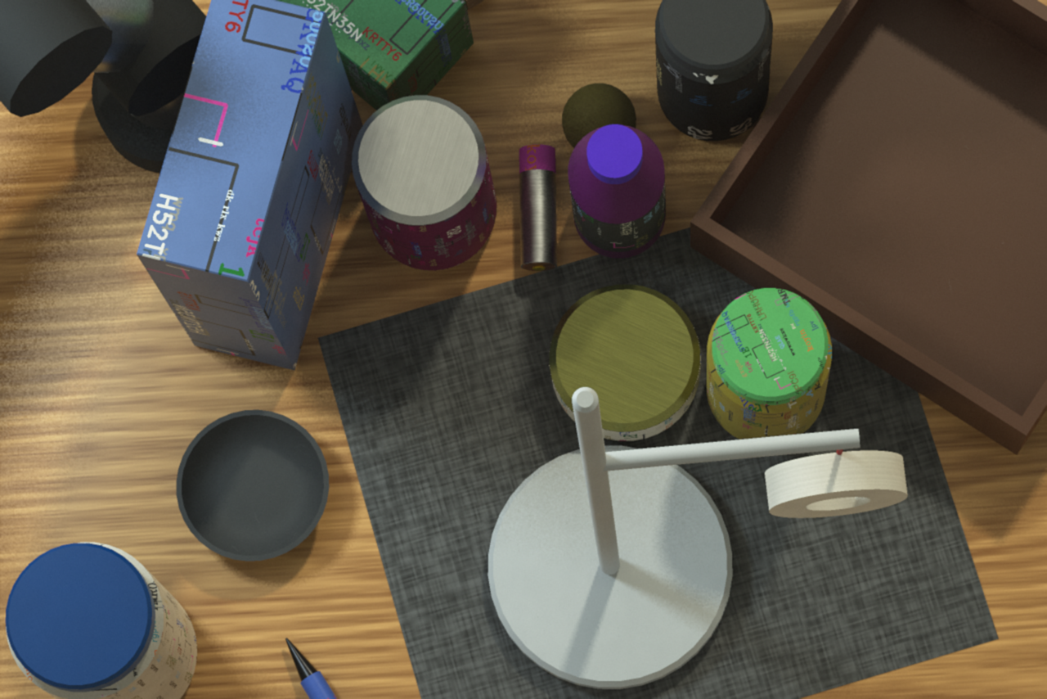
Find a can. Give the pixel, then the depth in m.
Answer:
(425, 182), 1.875 m

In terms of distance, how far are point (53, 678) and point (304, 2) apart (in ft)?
1.36

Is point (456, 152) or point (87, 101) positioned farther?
point (87, 101)

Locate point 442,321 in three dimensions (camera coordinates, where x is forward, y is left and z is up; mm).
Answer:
(1970, 46, 16)

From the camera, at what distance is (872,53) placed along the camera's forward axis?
199.0 centimetres

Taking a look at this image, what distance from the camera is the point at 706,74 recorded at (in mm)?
1864

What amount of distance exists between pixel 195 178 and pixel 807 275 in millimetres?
384

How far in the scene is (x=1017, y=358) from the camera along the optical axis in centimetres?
194.6

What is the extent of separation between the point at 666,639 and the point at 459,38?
1.197 ft

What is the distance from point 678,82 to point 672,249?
0.398 ft

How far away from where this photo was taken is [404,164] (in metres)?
1.88

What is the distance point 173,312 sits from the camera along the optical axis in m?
1.98

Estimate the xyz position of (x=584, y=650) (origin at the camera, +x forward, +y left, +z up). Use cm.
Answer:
(191.0, -3.4, -16.7)

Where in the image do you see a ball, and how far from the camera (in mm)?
[595,110], 1949 mm

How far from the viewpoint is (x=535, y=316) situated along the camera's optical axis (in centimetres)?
196.8

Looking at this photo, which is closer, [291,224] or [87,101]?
[291,224]

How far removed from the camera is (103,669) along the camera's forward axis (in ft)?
5.85

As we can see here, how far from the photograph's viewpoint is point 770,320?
6.041 feet
